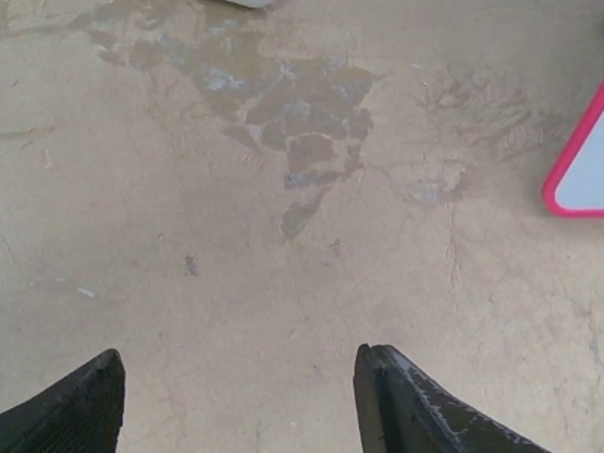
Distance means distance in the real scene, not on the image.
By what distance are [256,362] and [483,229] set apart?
6.09 inches

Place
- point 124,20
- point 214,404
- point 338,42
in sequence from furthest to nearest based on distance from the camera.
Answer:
point 338,42 > point 124,20 > point 214,404

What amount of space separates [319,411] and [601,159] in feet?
0.644

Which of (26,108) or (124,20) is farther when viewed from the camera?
(124,20)

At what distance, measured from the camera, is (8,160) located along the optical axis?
0.324m

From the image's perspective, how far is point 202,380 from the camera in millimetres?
316

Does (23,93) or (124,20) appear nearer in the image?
(23,93)

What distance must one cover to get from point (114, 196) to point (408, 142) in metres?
0.171

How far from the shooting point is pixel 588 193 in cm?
35.7

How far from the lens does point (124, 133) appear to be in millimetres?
342

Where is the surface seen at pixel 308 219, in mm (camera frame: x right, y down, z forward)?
(3, -4, 354)

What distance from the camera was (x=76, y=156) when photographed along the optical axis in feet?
1.092

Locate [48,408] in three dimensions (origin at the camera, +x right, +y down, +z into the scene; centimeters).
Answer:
(-4.1, 3.0, 10.2)

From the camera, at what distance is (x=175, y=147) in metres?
0.347

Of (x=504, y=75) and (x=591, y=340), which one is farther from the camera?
(x=504, y=75)

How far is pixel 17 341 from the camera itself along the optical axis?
11.84 inches

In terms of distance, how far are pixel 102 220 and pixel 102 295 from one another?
1.53 inches

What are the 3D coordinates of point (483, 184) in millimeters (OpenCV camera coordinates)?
(108, -25, 386)

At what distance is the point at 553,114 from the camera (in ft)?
1.352

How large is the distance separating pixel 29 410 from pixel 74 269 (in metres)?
0.224

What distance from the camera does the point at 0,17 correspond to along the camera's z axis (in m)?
0.345

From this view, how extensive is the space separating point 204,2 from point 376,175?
0.465 ft

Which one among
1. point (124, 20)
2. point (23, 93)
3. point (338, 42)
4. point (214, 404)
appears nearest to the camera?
point (214, 404)
